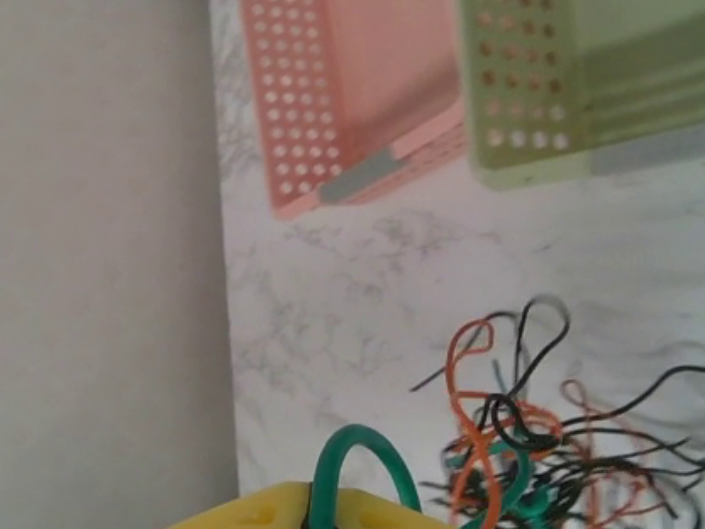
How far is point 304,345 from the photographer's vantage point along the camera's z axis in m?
0.632

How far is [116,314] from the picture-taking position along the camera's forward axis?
2.453 ft

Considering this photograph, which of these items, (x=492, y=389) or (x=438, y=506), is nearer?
(x=492, y=389)

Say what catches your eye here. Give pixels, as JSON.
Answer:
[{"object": "green cable", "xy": [326, 485]}]

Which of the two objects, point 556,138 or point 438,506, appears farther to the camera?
point 438,506

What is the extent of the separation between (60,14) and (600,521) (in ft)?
2.366

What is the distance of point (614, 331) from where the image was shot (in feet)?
1.200

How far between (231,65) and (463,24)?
452mm

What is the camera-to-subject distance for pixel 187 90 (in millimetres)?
815

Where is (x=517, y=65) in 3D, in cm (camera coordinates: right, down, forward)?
(8.4, -10.1, 34.5)

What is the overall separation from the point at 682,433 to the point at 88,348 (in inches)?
23.59

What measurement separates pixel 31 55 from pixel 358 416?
0.525 m

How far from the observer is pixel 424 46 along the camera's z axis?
0.468m

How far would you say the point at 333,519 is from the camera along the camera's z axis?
7.8 centimetres

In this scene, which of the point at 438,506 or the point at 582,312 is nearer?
the point at 582,312

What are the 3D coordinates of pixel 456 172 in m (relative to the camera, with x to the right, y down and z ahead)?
(0.070, -0.062, 0.456)

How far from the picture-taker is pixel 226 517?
0.078 meters

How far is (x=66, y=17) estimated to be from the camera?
0.733m
